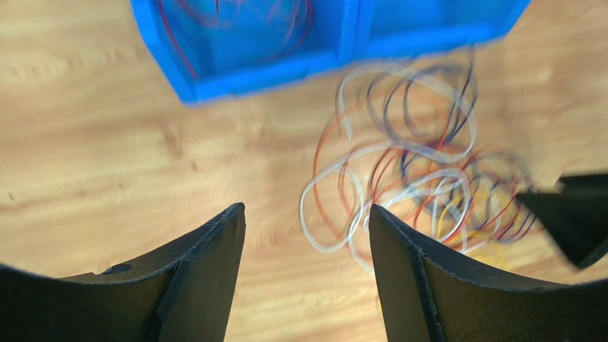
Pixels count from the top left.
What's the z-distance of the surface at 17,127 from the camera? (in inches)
11.6 inches
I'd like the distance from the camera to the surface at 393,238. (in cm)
10.6 centimetres
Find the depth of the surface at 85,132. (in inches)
11.9 inches
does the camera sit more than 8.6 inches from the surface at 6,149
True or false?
true
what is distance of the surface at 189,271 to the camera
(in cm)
7.9 centimetres
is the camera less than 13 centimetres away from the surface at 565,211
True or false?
false
